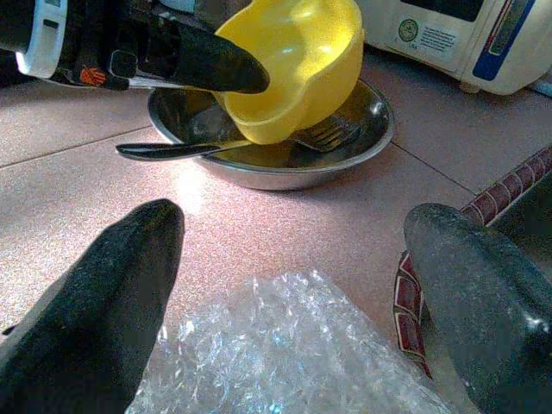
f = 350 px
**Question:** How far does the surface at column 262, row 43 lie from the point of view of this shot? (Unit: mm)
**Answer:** approx. 251 mm

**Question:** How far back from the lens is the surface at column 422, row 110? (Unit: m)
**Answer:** approx. 0.296 m

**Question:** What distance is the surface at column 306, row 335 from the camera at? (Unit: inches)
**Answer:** approx. 4.4 in

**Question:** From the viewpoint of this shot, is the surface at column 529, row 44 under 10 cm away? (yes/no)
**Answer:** no

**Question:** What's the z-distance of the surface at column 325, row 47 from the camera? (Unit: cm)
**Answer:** approx. 23.2 cm

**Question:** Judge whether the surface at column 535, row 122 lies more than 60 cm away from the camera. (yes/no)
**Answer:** no

